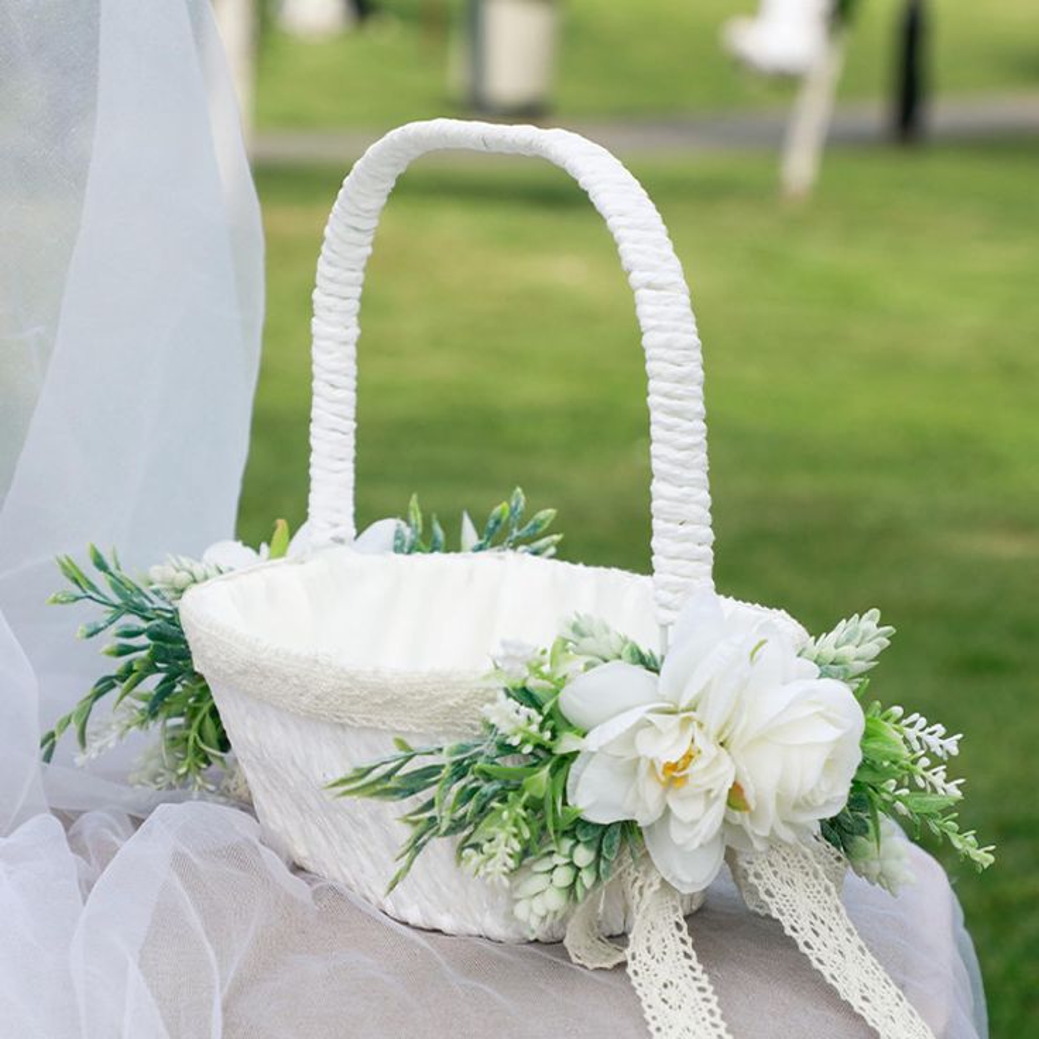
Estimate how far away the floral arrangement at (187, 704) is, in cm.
141.1
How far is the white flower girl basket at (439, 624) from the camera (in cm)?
134.0
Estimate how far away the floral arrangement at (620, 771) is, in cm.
126.8
